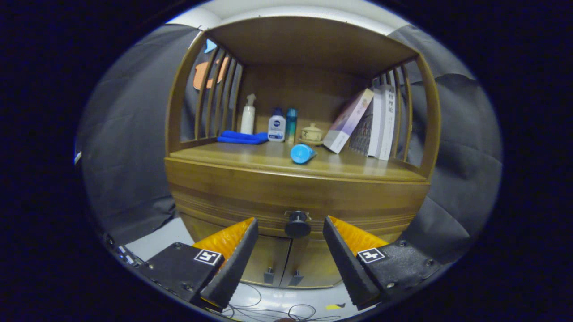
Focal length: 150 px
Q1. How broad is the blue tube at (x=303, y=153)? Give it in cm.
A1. 3.6

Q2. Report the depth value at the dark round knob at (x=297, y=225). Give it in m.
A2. 0.184

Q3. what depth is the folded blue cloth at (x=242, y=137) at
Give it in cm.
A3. 40.5

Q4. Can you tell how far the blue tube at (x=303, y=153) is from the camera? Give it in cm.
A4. 22.8

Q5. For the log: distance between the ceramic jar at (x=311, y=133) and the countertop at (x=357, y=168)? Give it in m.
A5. 0.249

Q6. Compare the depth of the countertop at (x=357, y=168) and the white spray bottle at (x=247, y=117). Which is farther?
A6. white spray bottle

